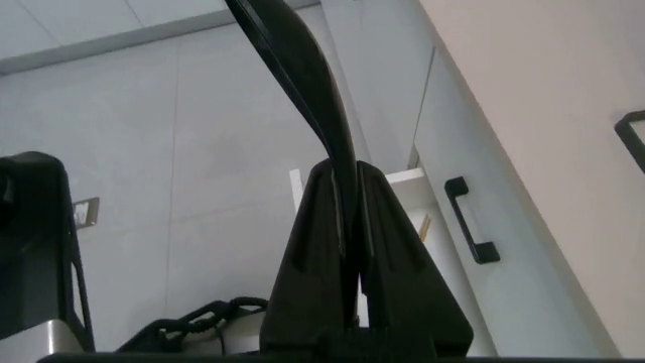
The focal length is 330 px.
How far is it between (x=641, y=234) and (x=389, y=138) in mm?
537

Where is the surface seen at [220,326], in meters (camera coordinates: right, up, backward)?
(-0.239, -0.357, -0.800)

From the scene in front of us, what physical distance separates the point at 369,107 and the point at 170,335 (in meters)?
0.749

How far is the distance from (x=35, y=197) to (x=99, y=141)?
4.155ft

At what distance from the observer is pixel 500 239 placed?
13.35 inches

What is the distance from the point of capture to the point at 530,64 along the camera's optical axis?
1.038 feet

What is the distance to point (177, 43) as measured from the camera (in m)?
1.657

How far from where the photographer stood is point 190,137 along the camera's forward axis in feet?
4.510

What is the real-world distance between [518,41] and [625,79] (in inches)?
3.85

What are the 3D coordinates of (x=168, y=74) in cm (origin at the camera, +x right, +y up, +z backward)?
(-71.2, 49.8, -157.1)

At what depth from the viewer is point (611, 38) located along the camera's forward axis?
0.328 metres

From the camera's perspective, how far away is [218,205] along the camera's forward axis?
1.210 metres

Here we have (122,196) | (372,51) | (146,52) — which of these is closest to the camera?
(372,51)

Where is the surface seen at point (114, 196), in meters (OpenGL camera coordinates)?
(-0.813, -0.068, -1.314)

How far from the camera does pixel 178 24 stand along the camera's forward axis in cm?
160.9

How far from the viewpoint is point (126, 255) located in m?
1.186

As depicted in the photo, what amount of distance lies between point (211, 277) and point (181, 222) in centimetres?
24.7

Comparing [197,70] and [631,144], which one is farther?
[197,70]

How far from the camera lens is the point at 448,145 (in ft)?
1.382

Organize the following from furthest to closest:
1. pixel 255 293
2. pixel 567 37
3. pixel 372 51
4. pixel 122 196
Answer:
pixel 122 196 → pixel 255 293 → pixel 372 51 → pixel 567 37

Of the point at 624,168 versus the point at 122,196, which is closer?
the point at 624,168

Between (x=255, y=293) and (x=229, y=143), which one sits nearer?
(x=255, y=293)

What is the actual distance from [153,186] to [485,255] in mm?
1257
